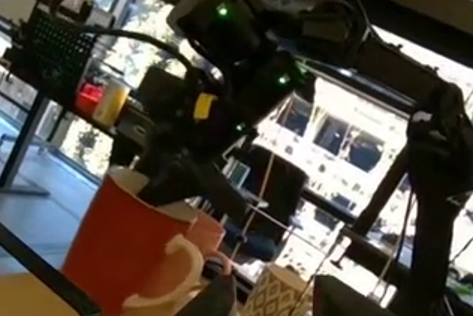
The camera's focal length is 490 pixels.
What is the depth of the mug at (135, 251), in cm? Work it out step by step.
Real size ≈ 11.4 cm
Edge pixels: (83, 221), (190, 283)
Size in the image = √((190 - 83)² + (283 - 221)²) = 124 px
Depth = focal length · real size / size in the image = 490 · 11.4 / 124 = 45.0 cm
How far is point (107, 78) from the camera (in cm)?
222.9
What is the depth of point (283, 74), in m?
0.442
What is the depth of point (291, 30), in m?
0.429
